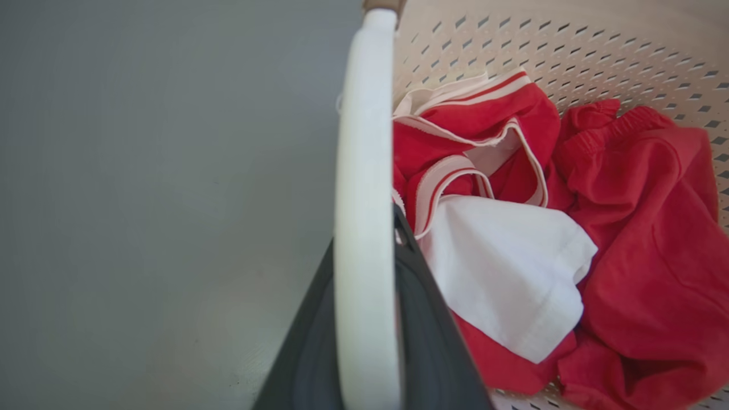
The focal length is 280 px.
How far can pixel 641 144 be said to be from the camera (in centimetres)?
14.2

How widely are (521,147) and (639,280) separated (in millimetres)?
90

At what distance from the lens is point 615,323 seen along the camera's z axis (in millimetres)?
136

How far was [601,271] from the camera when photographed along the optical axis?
0.456ft

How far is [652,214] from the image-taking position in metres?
0.135

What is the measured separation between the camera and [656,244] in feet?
0.448

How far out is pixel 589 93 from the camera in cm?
16.8

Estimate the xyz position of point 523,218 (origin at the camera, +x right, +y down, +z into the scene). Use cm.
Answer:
(8.5, 1.2, 14.7)

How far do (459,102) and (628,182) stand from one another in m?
0.096

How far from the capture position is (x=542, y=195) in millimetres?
160

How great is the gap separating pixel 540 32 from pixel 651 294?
0.466 feet

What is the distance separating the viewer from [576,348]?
0.142 metres

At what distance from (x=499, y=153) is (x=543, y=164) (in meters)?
0.027

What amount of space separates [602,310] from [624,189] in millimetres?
63

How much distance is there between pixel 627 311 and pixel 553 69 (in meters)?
0.133

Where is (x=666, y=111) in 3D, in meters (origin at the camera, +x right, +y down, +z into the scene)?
(0.201, -0.057, 0.172)

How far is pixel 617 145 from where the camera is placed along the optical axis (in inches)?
6.15

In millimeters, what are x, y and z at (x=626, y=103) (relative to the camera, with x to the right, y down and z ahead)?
(172, -61, 174)
